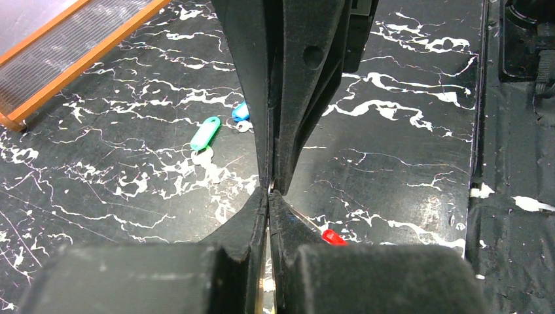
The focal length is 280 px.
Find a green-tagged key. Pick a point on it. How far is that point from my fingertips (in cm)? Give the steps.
Where the fingertips would meet: at (267, 193), depth ≈ 14.9 cm
Green-tagged key: at (211, 124), depth ≈ 33.3 cm
Forward = object depth - fingertip depth = 33.3 - 14.9 = 18.4 cm
Right of the fingertips ≈ -7.0 cm
Down from the fingertips ≈ -5.9 cm
Distance = sqrt(forward^2 + right^2 + down^2) = sqrt(18.4^2 + (-7.0)^2 + (-5.9)^2) = 20.6 cm
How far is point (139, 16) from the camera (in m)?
0.44
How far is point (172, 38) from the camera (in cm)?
43.8
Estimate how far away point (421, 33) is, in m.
0.34
